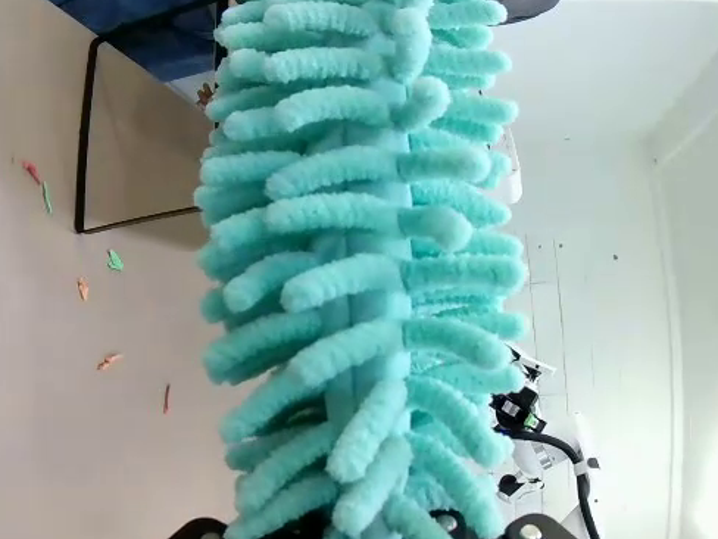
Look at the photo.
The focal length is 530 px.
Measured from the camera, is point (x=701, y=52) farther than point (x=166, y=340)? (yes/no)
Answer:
Yes.
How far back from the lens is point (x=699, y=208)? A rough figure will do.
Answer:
2.7 m.
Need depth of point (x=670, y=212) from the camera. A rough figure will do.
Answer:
3.2 m.
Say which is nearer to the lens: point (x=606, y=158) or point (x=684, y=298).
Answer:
Point (x=684, y=298).
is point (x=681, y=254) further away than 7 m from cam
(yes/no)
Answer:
No.
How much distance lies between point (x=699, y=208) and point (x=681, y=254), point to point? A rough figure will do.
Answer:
0.4 m.
